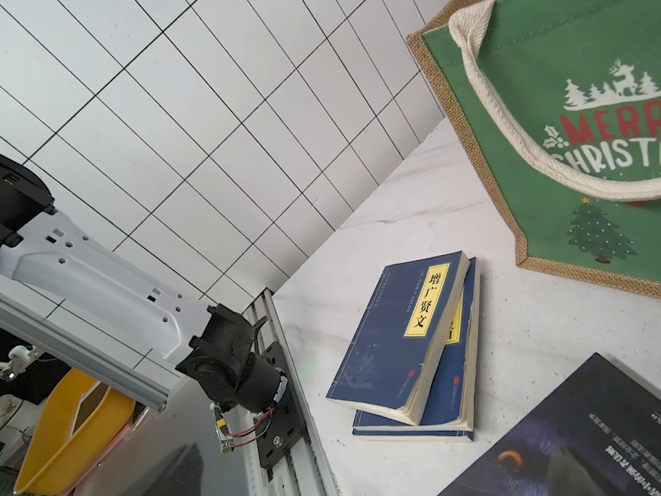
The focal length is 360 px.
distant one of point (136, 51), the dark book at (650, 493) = point (136, 51)
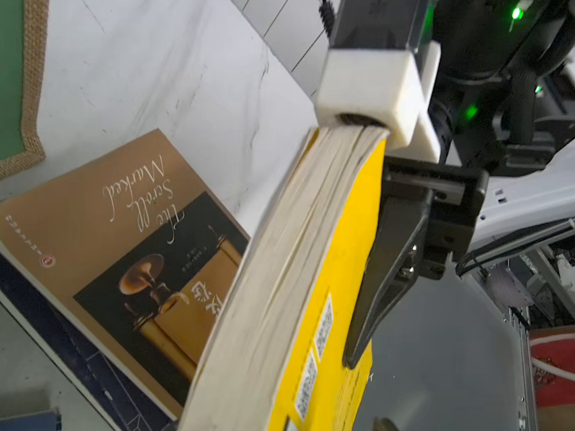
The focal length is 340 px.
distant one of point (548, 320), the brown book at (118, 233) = point (548, 320)
